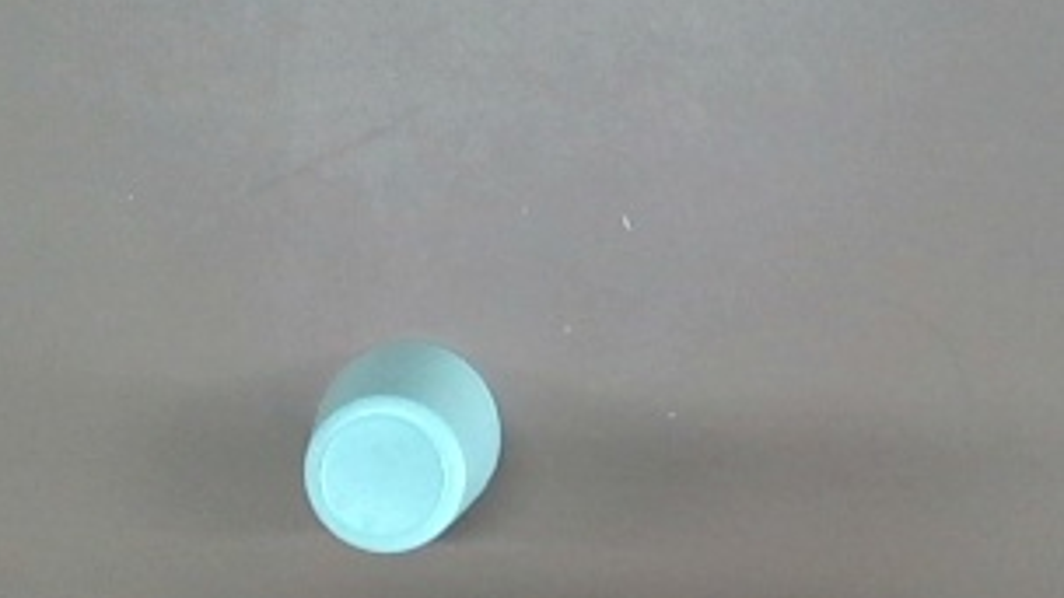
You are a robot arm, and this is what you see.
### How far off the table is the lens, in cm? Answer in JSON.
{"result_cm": 54.5}

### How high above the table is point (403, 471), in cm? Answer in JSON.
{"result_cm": 8.3}

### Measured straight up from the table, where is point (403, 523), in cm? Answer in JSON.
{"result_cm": 8.1}

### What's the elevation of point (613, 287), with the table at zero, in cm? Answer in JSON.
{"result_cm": 0.0}

